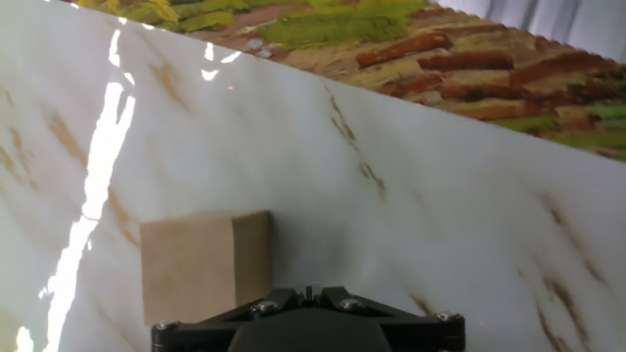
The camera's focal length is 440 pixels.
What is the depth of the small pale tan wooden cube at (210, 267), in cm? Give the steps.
Real size: about 8.0 cm
Endpoints: (142, 273), (271, 263)
Apparent size = sqrt((271 - 142)^2 + (273 - 263)^2) = 129 px
Depth = focal length * real size / apparent size = 440 * 8.0 / 129 = 27.3 cm
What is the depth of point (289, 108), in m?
0.301
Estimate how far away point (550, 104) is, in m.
0.263
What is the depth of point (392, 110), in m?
0.285
